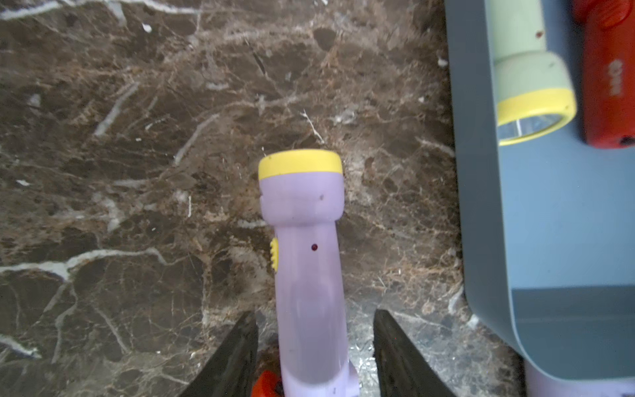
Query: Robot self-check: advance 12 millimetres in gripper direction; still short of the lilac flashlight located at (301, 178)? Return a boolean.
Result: True
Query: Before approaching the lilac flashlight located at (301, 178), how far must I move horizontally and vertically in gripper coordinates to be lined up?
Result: 6 millimetres left, 51 millimetres up
